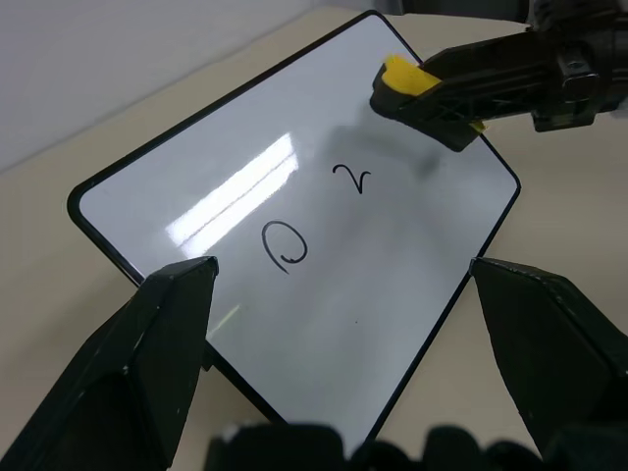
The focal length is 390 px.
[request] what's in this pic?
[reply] A robot's-eye view of a whiteboard with a couple of black marker squiggles on it, with another black gripper holding a yellow and black object over it.
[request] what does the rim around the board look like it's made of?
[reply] It looks like black plastic or rubber.
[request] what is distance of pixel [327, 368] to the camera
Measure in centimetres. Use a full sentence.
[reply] Pixel [327, 368] appears at a camera distance of 21.2 cm.
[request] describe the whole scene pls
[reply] A white board with a black rim and rounded corners lies at an angle on a cream-colored surface, with two black handwritten marks near its middle and a bright light reflection beside them. A black robotic gripper reaches in from the upper right holding a yellow and black object above the board. Dark gripper parts from the camera's own side frame the left, right and bottom edges.
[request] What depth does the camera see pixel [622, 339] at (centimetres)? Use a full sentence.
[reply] Pixel [622, 339] has a depth from the camera of 6.3 cm.
